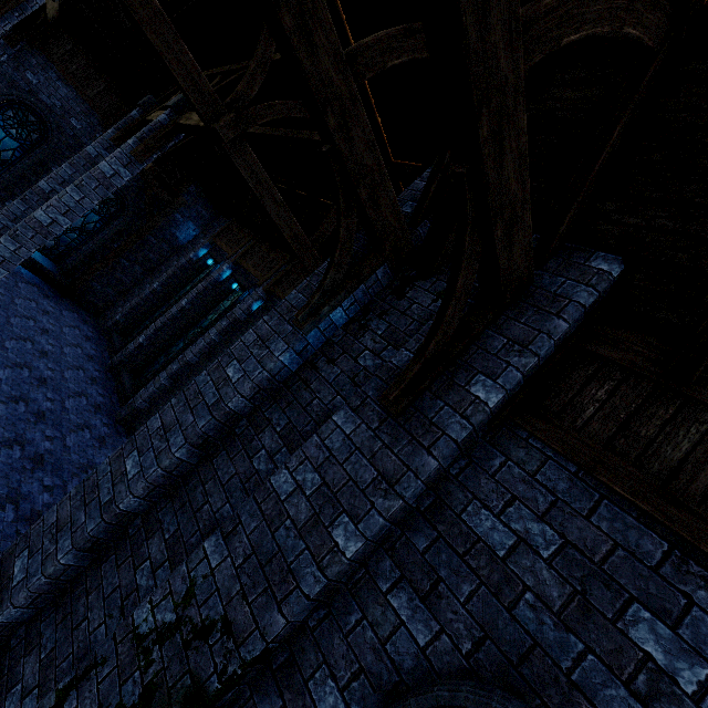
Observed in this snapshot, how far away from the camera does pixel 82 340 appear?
1266cm

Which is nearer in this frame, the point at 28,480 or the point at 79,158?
the point at 28,480

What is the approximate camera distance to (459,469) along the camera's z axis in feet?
8.99

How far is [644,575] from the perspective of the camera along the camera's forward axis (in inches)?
78.9

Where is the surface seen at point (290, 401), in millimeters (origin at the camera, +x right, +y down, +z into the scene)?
(-698, 516, 3883)

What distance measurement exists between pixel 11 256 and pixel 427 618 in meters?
9.82

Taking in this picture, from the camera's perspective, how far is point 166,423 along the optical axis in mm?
4086

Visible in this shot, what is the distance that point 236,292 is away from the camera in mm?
12664

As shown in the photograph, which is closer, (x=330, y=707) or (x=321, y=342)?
(x=330, y=707)

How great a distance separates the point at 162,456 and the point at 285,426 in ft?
4.57

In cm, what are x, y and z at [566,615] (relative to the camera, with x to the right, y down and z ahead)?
(123, 151, 204)

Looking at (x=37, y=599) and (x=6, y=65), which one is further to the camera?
(x=6, y=65)

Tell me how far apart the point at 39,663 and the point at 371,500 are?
12.0 ft

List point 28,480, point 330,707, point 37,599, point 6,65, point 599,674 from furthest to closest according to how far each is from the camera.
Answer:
point 6,65 > point 28,480 > point 37,599 > point 330,707 > point 599,674

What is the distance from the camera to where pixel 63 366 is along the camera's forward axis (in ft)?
33.9

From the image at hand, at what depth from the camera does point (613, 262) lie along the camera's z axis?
2877mm

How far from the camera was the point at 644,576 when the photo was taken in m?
2.00

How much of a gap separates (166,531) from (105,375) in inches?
422

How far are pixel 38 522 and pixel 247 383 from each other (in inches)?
114

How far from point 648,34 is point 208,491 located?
5226mm

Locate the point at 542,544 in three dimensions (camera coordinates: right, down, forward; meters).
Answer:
(1.21, 1.22, 2.27)

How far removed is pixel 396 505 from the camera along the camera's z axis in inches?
99.9

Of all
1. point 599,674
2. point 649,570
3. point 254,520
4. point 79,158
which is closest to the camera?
point 599,674
